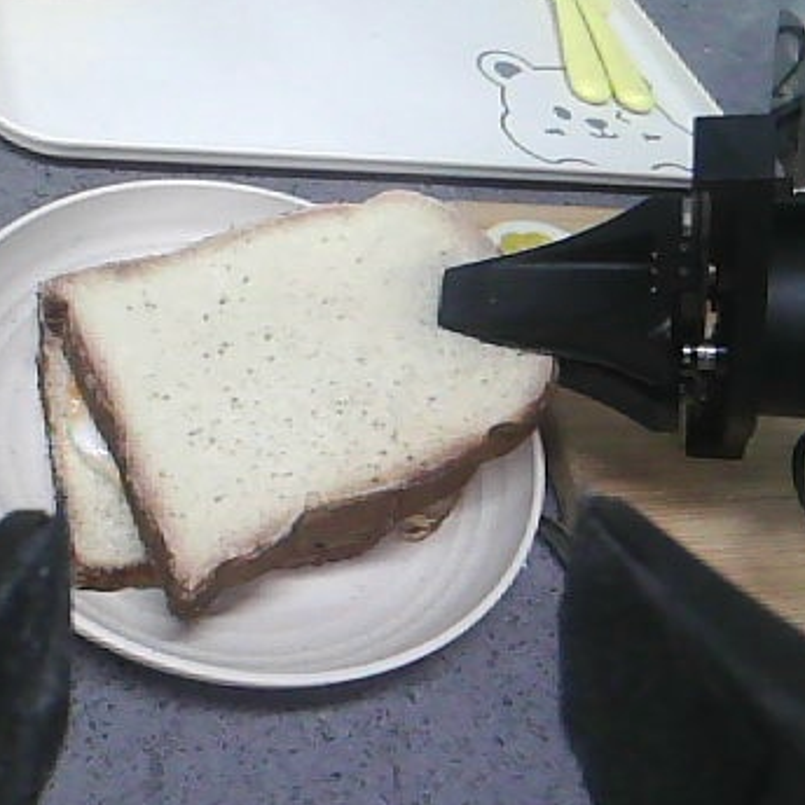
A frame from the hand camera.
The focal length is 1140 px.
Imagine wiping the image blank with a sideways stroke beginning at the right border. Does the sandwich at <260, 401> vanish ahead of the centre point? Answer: no
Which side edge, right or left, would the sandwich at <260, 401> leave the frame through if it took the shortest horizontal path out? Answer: left
